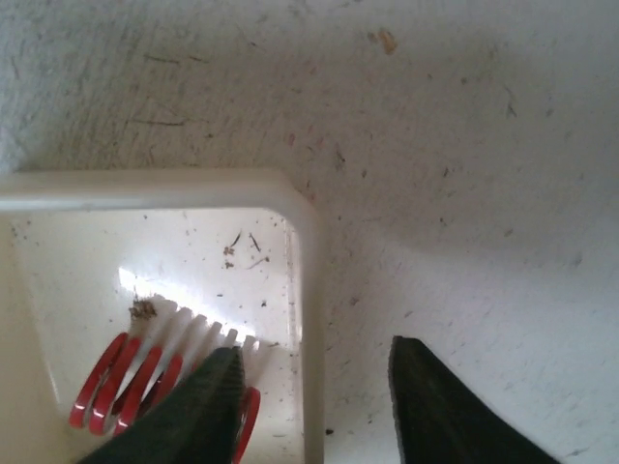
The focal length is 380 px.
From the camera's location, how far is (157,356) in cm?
13.0

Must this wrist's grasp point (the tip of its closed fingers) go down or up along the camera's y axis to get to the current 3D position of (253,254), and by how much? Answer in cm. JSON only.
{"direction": "up", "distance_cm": 2.5}

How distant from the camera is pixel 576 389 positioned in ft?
0.464

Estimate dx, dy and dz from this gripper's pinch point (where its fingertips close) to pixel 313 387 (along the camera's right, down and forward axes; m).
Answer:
(0.002, 0.025, 0.043)

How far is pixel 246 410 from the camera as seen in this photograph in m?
0.131

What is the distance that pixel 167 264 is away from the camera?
12.3cm

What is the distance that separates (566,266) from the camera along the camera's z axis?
126 mm

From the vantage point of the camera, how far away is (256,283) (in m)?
0.126

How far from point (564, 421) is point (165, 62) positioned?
0.191m

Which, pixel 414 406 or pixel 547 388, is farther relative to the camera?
pixel 547 388

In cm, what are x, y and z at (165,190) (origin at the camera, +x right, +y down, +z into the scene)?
(-4.4, -1.2, 11.6)

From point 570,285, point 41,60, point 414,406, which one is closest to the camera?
point 414,406

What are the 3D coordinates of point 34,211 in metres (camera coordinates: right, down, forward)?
(-0.086, -0.006, 0.117)

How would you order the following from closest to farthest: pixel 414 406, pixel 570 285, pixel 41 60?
1. pixel 414 406
2. pixel 41 60
3. pixel 570 285

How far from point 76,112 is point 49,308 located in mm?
67

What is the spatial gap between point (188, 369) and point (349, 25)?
124 millimetres

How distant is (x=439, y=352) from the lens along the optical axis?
136 mm

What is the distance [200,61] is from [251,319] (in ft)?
0.272

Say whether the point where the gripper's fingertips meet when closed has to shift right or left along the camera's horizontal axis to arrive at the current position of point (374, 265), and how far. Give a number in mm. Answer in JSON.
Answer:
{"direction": "right", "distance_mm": 22}

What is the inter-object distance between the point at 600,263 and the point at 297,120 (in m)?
0.112

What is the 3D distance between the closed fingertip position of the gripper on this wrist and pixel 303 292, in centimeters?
3.4

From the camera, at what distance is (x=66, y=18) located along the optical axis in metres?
0.103

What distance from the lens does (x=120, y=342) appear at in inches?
5.09

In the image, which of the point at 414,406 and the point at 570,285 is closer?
the point at 414,406

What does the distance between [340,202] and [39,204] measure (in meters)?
0.094

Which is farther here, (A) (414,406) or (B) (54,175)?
(B) (54,175)

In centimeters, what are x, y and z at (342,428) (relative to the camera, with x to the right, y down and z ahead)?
(1.4, 7.7, 14.5)
